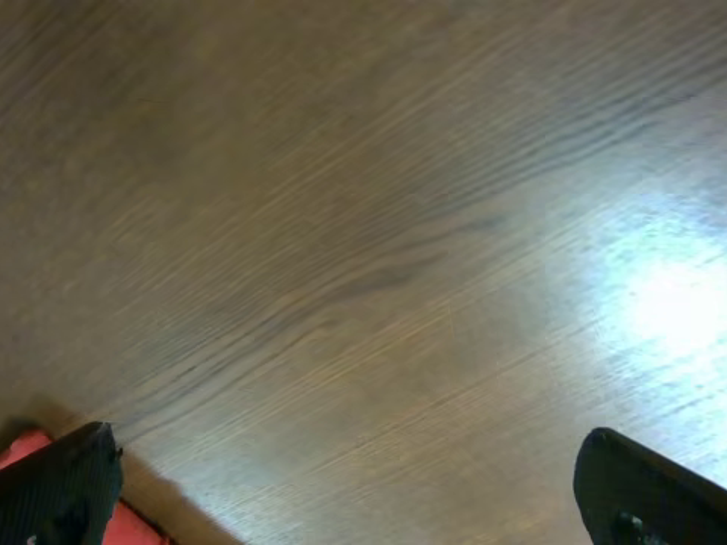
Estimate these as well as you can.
d(the surface at column 105, row 286, the surface at column 459, row 267) ... 18.1 cm
estimated depth of the surface at column 105, row 286 ... 24.9 cm
nearer the camera, the surface at column 562, row 308 or the surface at column 35, row 90 ... the surface at column 35, row 90
the surface at column 459, row 267 range from camera ... 24.6 cm
the surface at column 32, row 291 camera depth ... 24.9 cm
the surface at column 671, row 436 depth (from camera) ... 28.3 cm
